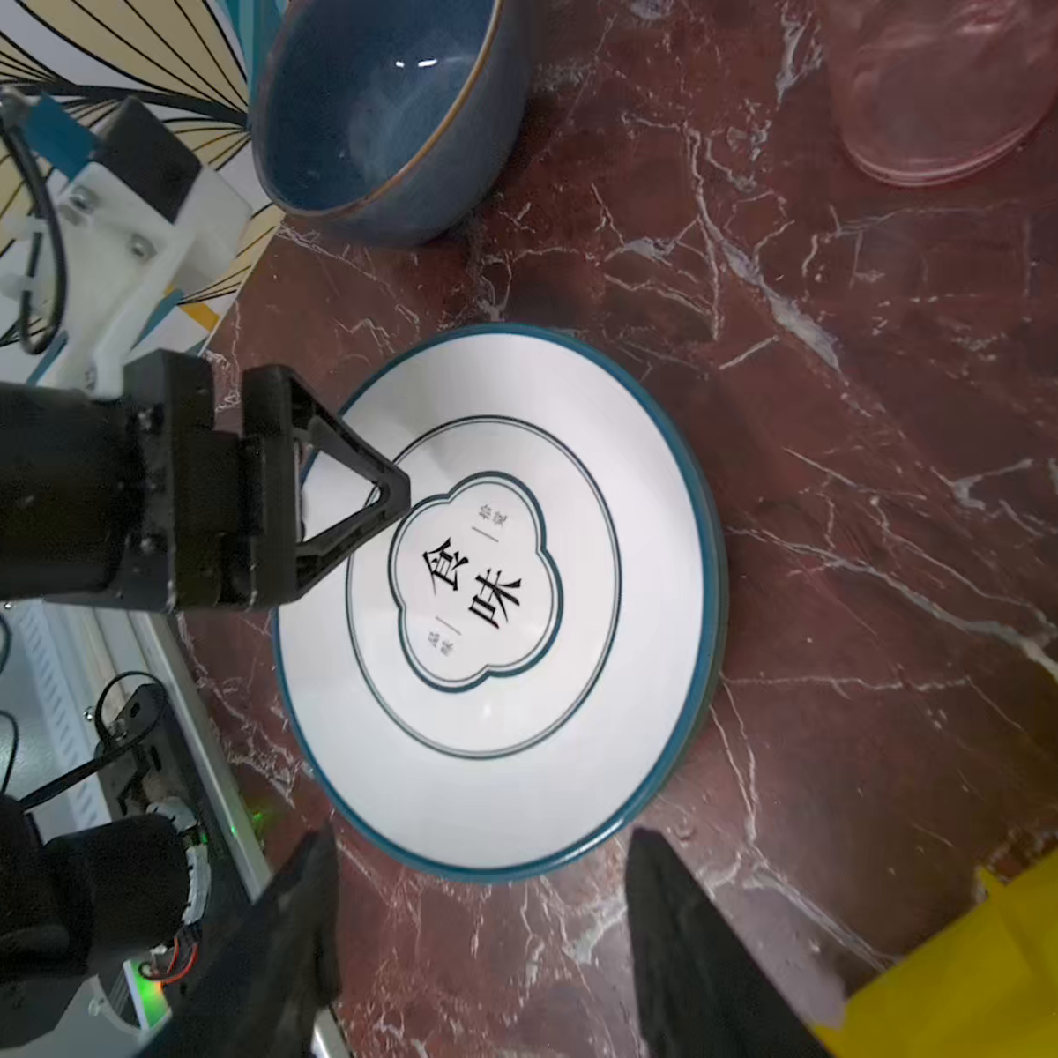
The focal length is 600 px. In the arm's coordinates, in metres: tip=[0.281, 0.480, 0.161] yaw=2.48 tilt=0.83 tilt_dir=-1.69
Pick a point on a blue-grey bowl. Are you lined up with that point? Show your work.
Blue-grey bowl: at (388, 108)
Where the gripper would land if it went straight down: (646, 756)
Error right in the picture ≈ -0.115 m
Error up in the picture ≈ 0.292 m
Picture right, in the arm's axes = (cos(yaw), sin(yaw)) = (cos(2.48), sin(2.48)) = (-0.789, 0.614)
Picture up, in the arm's axes = (-sin(yaw), cos(yaw)) = (-0.614, -0.789)
Move = error right · picture right + error up · picture up = -0.115 · (-0.789, 0.614) + 0.292 · (-0.614, -0.789) = (-0.089, -0.301) m
Target = tip + move = (0.281, 0.480) + (-0.089, -0.301) = (0.192, 0.179) m
Length of the move = √((-0.089)² + (-0.301)²) = 0.314 m
Lined up (within 0.02 m)? 0.314 ≥ 0.02, so no
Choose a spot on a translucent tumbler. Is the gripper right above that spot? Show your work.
Translucent tumbler: at (946, 75)
Where the gripper would land if it went straight down: (646, 756)
Error right in the picture ≈ 0.097 m
Error up in the picture ≈ 0.170 m
Picture right, in the arm's axes = (cos(yaw), sin(yaw)) = (cos(2.48), sin(2.48)) = (-0.789, 0.614)
Picture up, in the arm's axes = (-sin(yaw), cos(yaw)) = (-0.614, -0.789)
Move = error right · picture right + error up · picture up = 0.097 · (-0.789, 0.614) + 0.170 · (-0.614, -0.789) = (-0.181, -0.075) m
Target = tip + move = (0.281, 0.480) + (-0.181, -0.075) = (0.100, 0.405) m
Length of the move = √((-0.181)² + (-0.075)²) = 0.196 m
Lined up (within 0.02 m)? 0.196 ≥ 0.02, so no
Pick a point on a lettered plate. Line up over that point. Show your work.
Lettered plate: at (500, 659)
Where the gripper would land if it went straight down: (646, 756)
Error right in the picture ≈ -0.060 m
Error up in the picture ≈ 0.028 m
Picture right, in the arm's axes = (cos(yaw), sin(yaw)) = (cos(2.48), sin(2.48)) = (-0.789, 0.614)
Picture up, in the arm's axes = (-sin(yaw), cos(yaw)) = (-0.614, -0.789)
Move = error right · picture right + error up · picture up = -0.060 · (-0.789, 0.614) + 0.028 · (-0.614, -0.789) = (0.030, -0.059) m
Target = tip + move = (0.281, 0.480) + (0.030, -0.059) = (0.311, 0.421) m
Length of the move = √(0.030² + (-0.059)²) = 0.066 m
Already lined up (within 0.02 m)? 0.066 ≥ 0.02, so no
